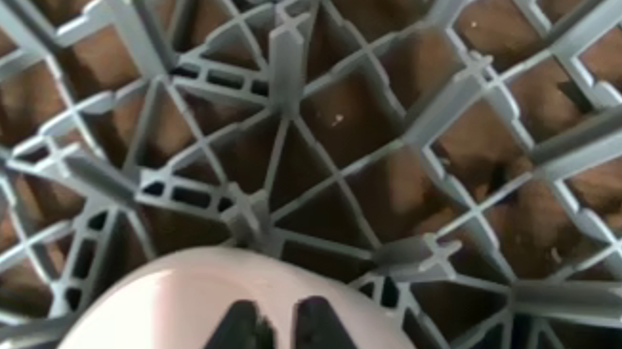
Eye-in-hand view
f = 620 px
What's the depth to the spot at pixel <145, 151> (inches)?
roughly 9.9 inches
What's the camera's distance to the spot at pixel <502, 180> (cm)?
roughly 25.9 centimeters
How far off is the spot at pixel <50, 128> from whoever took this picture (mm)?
roughly 234 millimeters
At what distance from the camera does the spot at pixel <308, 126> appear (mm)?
roughly 258 millimeters
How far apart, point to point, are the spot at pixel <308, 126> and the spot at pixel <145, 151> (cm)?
roughly 6.7 centimeters
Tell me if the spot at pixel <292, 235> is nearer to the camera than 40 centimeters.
yes
